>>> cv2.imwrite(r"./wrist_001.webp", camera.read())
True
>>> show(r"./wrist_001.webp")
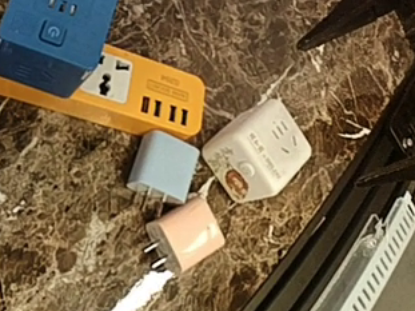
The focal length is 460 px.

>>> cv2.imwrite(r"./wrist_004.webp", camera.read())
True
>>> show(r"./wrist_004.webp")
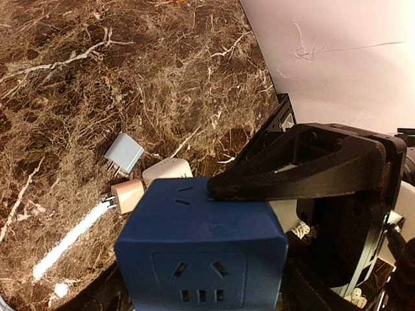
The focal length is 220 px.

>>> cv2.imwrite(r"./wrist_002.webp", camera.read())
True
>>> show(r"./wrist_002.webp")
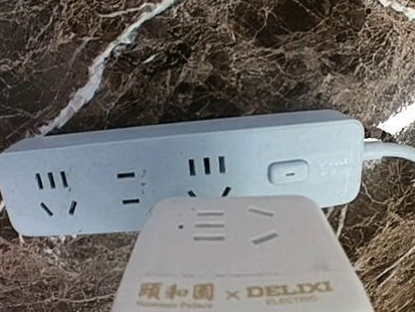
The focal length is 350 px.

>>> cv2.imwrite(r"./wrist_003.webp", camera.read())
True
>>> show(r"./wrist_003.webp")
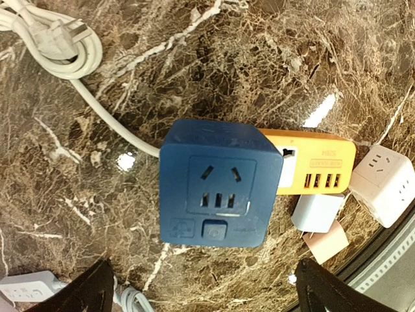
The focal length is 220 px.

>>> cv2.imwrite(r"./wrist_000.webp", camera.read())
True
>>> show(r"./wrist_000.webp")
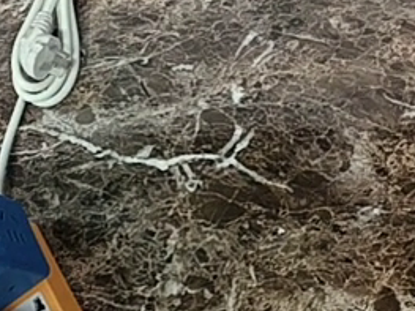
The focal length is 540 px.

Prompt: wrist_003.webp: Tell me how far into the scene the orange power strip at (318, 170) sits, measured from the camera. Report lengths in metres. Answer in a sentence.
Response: The camera's distance to the orange power strip at (318, 170) comes out to 0.168 meters.

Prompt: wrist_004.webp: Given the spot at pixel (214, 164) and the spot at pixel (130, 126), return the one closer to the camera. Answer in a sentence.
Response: Of the spot at pixel (214, 164) and the spot at pixel (130, 126), the lower depth value goes to the spot at pixel (130, 126).

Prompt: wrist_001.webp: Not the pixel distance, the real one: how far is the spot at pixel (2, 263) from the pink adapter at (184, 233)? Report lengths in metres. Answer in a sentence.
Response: The actual distance between the spot at pixel (2, 263) and the pink adapter at (184, 233) is close to 0.127 meters.

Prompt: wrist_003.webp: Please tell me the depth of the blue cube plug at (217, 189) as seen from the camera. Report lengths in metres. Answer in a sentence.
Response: Along the camera's viewing axis, the blue cube plug at (217, 189) is 0.105 meters out.

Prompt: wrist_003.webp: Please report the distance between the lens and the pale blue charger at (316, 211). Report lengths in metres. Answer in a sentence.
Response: From the lens, the pale blue charger at (316, 211) is about 0.186 meters away.

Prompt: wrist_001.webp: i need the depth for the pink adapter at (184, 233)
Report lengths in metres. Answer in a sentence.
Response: The pink adapter at (184, 233) has a depth from the camera of 0.319 meters.

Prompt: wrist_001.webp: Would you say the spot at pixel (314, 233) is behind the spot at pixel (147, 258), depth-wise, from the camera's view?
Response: yep

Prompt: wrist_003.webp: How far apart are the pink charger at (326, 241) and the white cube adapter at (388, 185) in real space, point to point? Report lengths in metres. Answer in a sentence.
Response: The pink charger at (326, 241) and the white cube adapter at (388, 185) are 0.087 meters apart.

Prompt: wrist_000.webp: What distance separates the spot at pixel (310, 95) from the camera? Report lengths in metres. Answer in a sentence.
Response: The camera is separated from the spot at pixel (310, 95) by 0.358 meters.

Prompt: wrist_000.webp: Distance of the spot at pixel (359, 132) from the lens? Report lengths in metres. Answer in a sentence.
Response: The spot at pixel (359, 132) has a depth from the camera of 0.341 meters.

